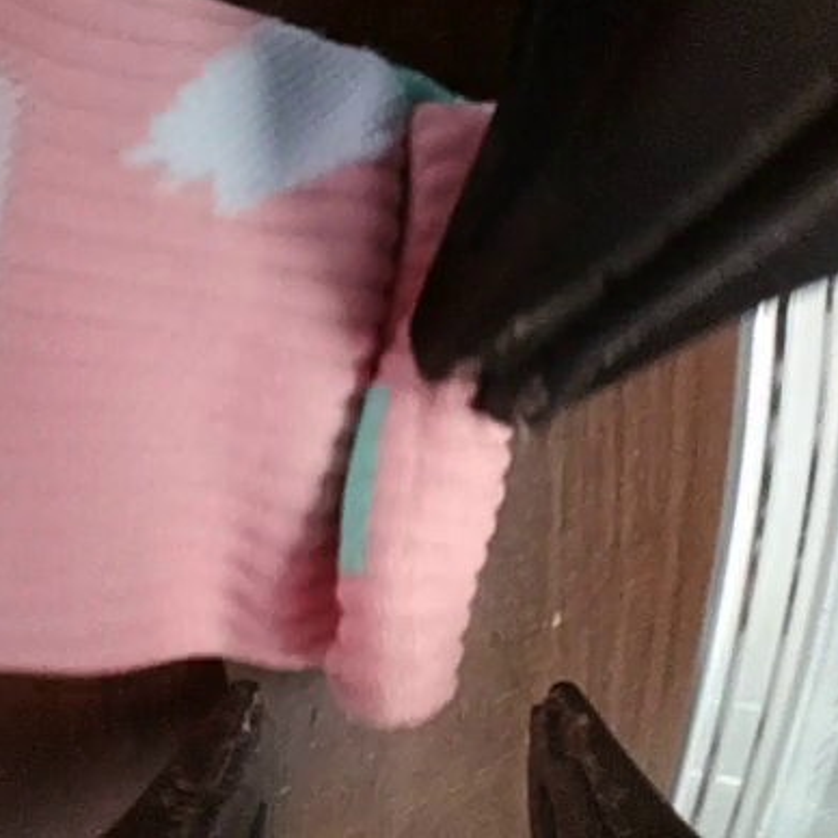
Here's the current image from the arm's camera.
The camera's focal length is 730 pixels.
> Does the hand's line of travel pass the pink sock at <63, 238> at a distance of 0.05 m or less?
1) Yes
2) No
2)
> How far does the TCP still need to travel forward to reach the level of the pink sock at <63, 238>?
0.010 m
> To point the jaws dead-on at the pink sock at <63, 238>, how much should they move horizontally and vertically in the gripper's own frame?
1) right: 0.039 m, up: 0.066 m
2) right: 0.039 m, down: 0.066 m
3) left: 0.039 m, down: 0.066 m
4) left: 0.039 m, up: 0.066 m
4)
